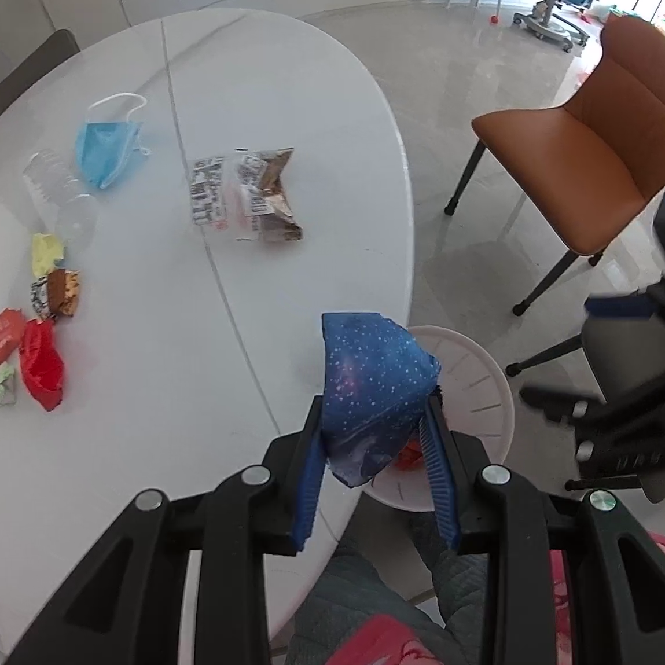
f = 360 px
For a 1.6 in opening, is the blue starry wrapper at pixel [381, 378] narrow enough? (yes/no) yes
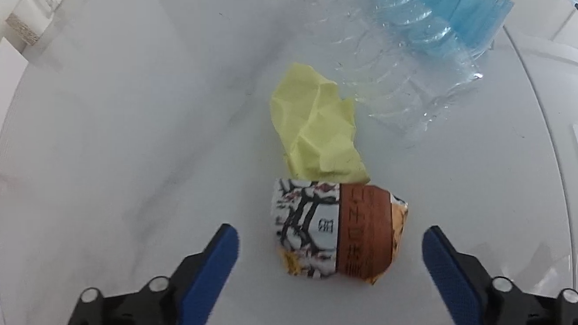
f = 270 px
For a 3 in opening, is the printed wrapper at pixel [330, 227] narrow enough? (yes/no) yes
